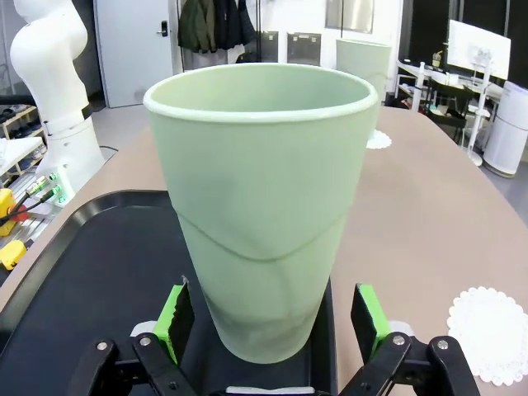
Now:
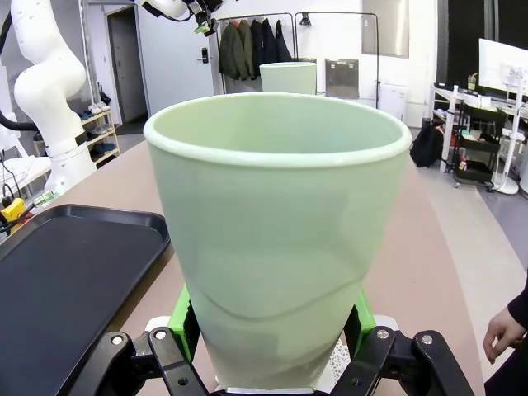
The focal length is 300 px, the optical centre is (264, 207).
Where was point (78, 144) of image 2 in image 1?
[85, 118]
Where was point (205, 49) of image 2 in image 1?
[164, 22]
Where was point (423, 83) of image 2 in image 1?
[386, 58]
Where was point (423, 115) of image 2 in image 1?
[386, 89]
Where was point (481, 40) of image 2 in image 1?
[451, 21]
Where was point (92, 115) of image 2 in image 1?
hidden
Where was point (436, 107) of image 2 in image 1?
[400, 82]
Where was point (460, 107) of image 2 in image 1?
[429, 83]
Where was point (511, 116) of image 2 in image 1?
[478, 94]
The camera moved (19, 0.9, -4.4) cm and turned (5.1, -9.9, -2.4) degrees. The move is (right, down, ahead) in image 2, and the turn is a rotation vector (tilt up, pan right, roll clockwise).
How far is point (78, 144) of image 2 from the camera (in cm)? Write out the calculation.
In image 1: (85, 118)
Lens distortion: too large to triangulate
Depth ≈ 62.1 cm
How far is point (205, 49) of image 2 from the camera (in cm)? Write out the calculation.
In image 1: (164, 22)
Lens distortion: too large to triangulate
Depth ≈ 348.6 cm
